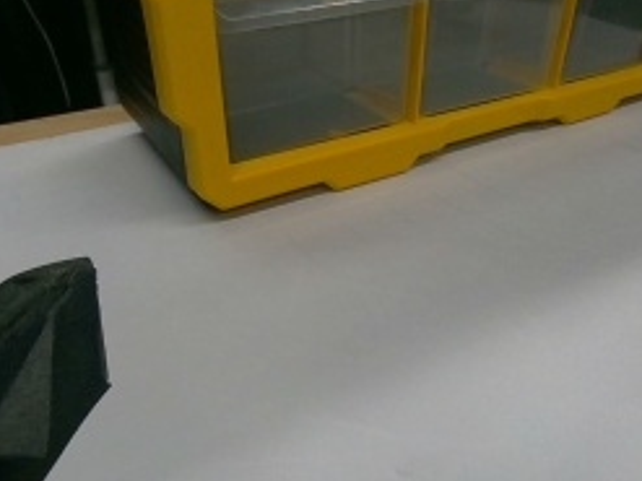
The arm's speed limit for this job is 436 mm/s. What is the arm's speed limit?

436 mm/s

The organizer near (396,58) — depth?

roughly 31.2 cm

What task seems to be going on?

Unclear; perhaps approaching a storage organizer.

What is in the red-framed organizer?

Its frame is yellow, not red; its drawers look empty.

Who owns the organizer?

Can't tell from the photo.

